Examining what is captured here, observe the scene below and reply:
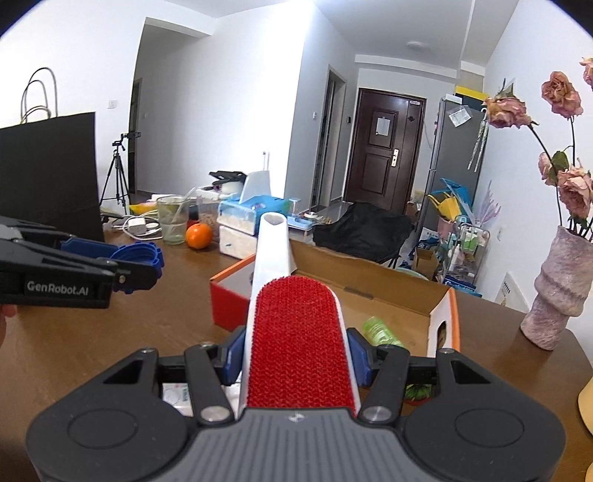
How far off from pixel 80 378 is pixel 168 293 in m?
0.225

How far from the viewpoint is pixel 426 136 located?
12.461ft

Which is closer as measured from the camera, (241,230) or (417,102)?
(241,230)

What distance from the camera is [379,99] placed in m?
3.884

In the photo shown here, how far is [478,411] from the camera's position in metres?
0.049

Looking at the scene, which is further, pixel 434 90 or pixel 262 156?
pixel 434 90

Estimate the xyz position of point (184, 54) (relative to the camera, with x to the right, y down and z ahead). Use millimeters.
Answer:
(-1568, -2955, 2715)

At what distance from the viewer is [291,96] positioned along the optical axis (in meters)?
2.453

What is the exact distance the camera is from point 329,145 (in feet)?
12.586

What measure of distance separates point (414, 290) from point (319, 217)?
2951mm

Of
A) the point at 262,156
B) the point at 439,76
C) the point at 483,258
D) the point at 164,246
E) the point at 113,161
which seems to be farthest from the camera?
the point at 439,76

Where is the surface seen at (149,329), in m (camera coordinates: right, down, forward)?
(-0.216, 0.089, 0.355)

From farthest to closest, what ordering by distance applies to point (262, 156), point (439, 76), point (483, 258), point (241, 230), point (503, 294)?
1. point (439, 76)
2. point (262, 156)
3. point (483, 258)
4. point (503, 294)
5. point (241, 230)

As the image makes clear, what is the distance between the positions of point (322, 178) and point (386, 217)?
2.470 meters

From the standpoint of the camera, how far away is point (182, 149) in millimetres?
3286

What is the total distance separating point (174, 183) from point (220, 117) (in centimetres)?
124.5

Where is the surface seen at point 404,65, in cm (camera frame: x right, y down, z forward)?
(169.3, -321.4, 325.8)

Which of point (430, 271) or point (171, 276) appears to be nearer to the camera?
point (171, 276)

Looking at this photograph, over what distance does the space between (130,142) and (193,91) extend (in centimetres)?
169.1

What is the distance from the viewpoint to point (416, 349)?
38.2cm

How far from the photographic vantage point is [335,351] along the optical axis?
0.377 feet

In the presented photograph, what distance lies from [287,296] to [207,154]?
350.4 centimetres

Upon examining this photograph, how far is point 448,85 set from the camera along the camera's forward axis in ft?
10.547
